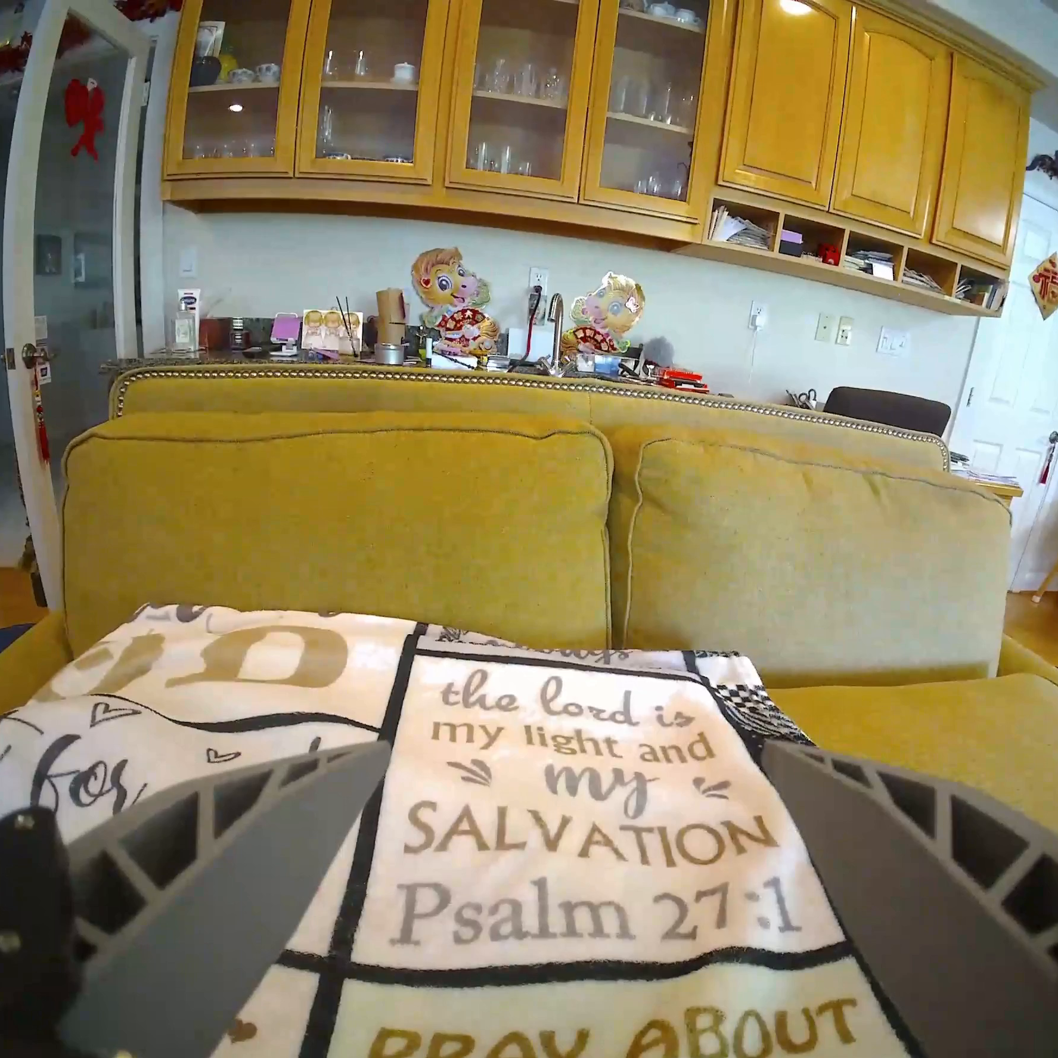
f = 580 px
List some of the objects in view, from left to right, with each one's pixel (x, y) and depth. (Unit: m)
- wooden wall cabinet: [215, 127]; 1.442 m
- wooden wall cabinet: [371, 84]; 1.474 m
- cartoon cardboard decoration: [455, 297]; 2.022 m
- wooden wall cabinet: [521, 76]; 1.553 m
- cartoon cardboard decoration: [602, 317]; 2.145 m
- wooden wall cabinet: [649, 73]; 1.605 m
- wooden wall cabinet: [782, 128]; 1.682 m
- wooden wall cabinet: [894, 120]; 1.702 m
- black chair: [905, 412]; 1.622 m
- wooden wall cabinet: [984, 158]; 1.794 m

